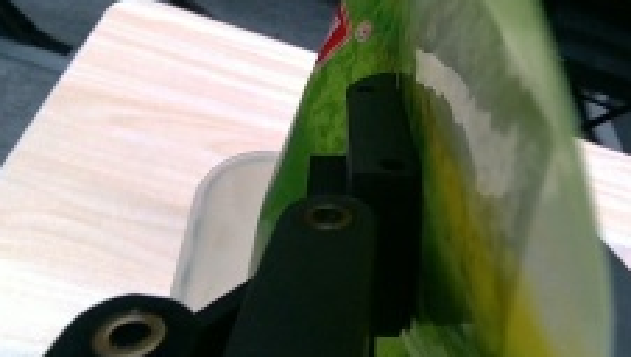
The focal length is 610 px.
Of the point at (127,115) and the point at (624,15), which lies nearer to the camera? The point at (127,115)
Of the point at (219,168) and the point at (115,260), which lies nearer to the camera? The point at (219,168)
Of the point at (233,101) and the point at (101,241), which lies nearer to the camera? The point at (101,241)
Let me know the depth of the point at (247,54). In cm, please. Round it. 37 centimeters
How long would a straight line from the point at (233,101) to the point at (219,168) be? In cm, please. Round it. 17 centimeters
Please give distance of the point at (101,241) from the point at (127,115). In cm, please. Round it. 8 centimeters
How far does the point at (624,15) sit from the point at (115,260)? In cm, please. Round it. 124 centimeters
